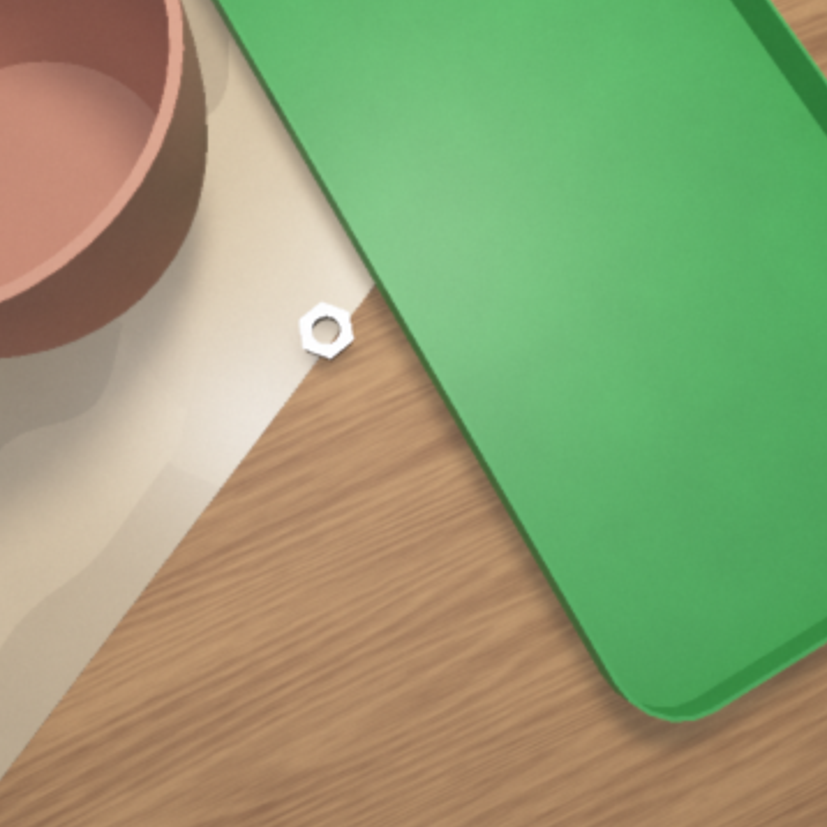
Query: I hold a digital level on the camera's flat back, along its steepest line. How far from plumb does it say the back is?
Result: 83°.
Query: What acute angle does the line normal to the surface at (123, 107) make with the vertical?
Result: 0°.
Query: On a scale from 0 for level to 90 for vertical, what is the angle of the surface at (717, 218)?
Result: 0°.
